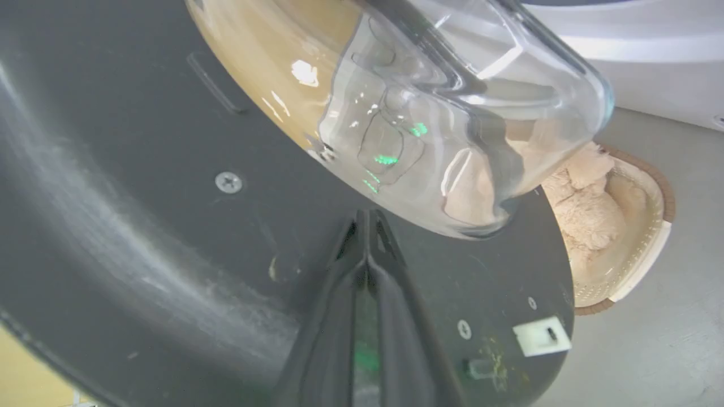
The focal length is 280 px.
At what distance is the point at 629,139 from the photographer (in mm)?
423

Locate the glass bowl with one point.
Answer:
(452,113)

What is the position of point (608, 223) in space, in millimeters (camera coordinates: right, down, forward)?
(355, 34, 385)

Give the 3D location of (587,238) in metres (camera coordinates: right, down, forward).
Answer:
(0.336, 0.058, 0.400)

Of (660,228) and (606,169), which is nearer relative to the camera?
(660,228)

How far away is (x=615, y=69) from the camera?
33.0cm

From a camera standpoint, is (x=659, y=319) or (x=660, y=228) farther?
(x=659, y=319)

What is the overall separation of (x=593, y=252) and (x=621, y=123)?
0.220m

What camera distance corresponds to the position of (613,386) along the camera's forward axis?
0.425m

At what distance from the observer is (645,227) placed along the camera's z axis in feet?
1.144

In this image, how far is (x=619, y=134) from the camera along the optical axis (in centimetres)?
43.3

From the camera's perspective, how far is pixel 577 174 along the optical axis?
1.275 feet

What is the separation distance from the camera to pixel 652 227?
32.9 centimetres

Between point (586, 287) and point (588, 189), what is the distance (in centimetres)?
14.5

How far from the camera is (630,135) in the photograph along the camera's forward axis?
16.67 inches

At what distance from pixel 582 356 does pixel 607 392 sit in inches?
2.28

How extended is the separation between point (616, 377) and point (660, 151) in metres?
0.365
